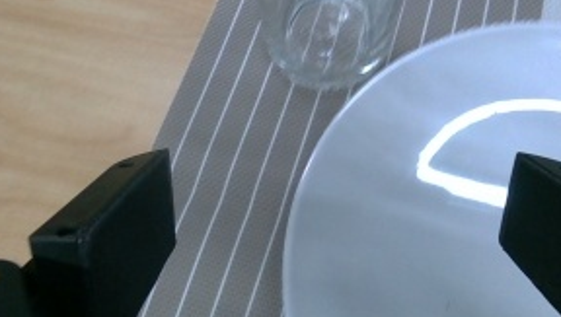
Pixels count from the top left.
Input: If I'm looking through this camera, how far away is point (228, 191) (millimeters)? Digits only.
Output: 179
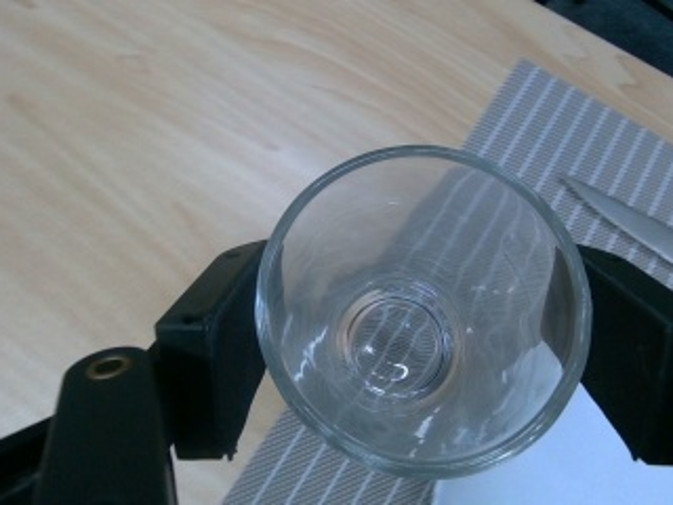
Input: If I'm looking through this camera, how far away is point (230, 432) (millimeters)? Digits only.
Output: 77
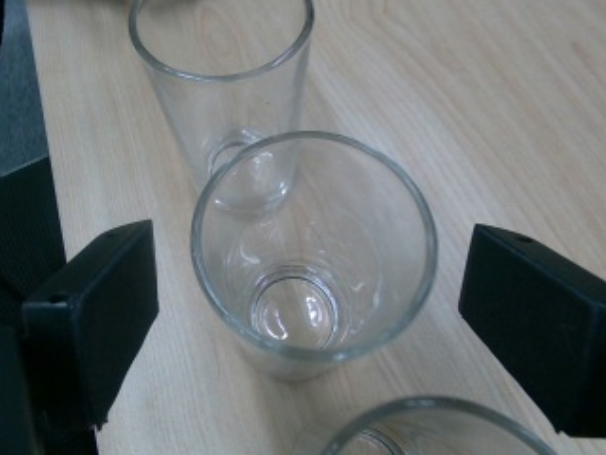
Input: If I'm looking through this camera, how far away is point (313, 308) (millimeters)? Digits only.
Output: 205
